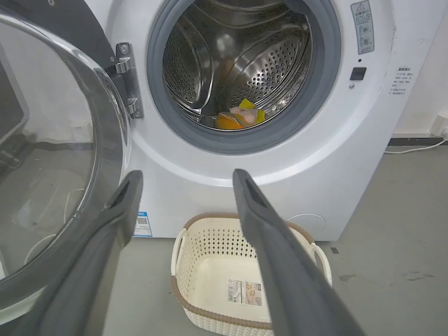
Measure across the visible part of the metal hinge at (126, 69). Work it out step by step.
True size: about 13.9 cm
Opposite edges: (121, 42), (135, 118)
Apparent size = sqrt((135 - 121)^2 + (118 - 42)^2) = 77 px
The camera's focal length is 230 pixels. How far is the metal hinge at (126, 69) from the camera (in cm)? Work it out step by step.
Depth = focal length * true size / apparent size = 230 * 13.9 / 77 = 41.5 cm
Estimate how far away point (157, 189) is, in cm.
56.3
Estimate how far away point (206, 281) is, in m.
0.590
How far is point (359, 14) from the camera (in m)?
0.341
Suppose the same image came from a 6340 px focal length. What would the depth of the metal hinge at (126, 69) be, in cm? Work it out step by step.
Depth = focal length * true size / apparent size = 6340 * 13.9 / 77 = 1144.5 cm
